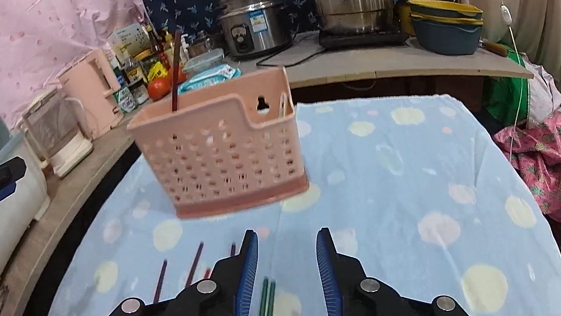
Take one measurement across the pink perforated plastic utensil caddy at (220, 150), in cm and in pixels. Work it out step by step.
Actual size ≈ 15.7 cm
Edges: (203, 88), (238, 210)
Apparent size = √((238 − 203)² + (210 − 88)²) = 127 px
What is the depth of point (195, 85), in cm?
66.2
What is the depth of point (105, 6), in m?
0.718
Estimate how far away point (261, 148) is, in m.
0.273
